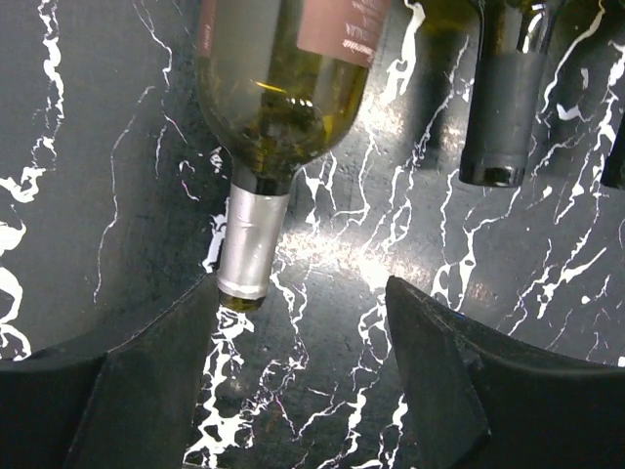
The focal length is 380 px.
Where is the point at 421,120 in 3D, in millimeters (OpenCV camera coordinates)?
(67, -67, 220)

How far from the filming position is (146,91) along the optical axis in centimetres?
20.0

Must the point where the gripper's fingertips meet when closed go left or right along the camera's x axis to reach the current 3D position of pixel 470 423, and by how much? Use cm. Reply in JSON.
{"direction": "right", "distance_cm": 3.4}

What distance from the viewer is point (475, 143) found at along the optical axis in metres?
0.178

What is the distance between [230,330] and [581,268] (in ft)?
0.795

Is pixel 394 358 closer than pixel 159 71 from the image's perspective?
No

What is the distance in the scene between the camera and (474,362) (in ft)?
0.239

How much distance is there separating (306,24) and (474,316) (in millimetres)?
217

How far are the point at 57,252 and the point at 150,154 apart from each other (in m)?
0.081

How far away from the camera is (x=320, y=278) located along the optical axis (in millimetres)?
243

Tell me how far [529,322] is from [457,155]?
0.446 feet

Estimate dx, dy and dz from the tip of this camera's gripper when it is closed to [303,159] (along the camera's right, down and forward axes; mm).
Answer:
(1, -52, 16)

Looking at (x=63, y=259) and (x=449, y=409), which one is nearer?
(x=449, y=409)

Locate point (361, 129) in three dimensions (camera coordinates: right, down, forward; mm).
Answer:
(32, -62, 218)

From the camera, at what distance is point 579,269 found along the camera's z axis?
26.1 cm

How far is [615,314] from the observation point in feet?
0.905

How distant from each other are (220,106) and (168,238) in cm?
10.1

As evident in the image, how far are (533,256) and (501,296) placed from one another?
34 millimetres

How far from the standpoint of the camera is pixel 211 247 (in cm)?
22.9

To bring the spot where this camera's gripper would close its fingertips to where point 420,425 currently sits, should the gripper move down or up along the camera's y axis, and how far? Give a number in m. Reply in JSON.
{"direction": "down", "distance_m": 0.034}

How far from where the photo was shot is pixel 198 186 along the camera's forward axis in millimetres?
218

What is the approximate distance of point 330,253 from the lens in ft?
0.782

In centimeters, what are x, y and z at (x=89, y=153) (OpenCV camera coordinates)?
(-11.7, -4.6, 20.6)

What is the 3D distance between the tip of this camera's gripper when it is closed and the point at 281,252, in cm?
8.7

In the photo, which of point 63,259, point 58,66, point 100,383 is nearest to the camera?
point 100,383

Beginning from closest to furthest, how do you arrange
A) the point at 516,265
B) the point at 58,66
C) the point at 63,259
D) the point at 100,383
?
the point at 100,383 → the point at 58,66 → the point at 63,259 → the point at 516,265
